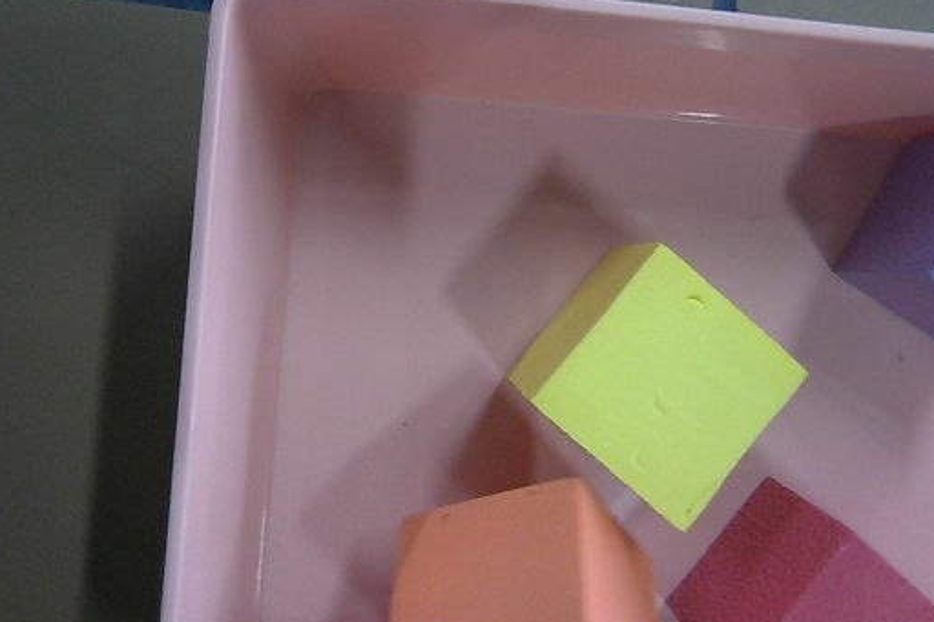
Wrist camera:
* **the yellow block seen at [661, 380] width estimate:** 74 mm
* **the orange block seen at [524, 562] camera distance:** 228 mm
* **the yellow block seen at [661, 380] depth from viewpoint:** 256 mm
